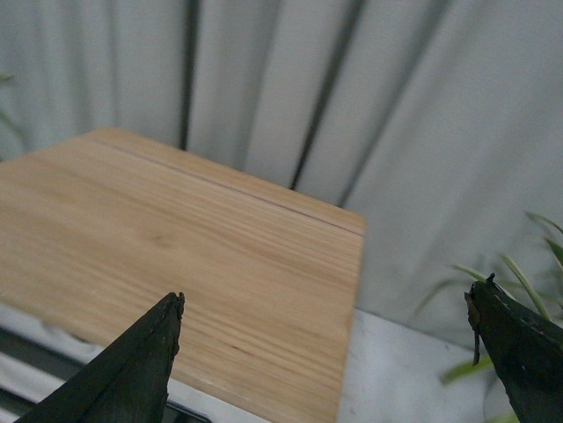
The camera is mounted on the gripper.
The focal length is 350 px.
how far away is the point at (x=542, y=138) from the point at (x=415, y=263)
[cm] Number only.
21.4

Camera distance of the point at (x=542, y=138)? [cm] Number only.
36.7

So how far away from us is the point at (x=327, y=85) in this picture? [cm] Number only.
40.2

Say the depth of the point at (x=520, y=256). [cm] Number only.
44.4

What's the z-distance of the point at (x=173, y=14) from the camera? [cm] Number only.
40.4

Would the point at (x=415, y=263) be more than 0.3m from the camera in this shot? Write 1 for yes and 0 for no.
1

